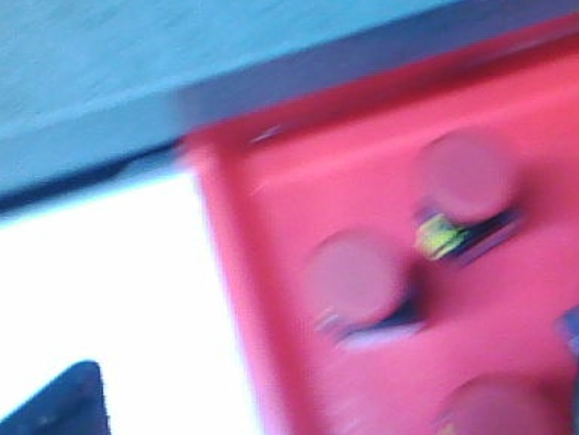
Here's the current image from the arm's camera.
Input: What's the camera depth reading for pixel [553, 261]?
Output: 13.3 in.
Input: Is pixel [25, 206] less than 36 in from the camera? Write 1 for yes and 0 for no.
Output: 1
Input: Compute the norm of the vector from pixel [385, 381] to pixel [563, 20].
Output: approx 7.1 in
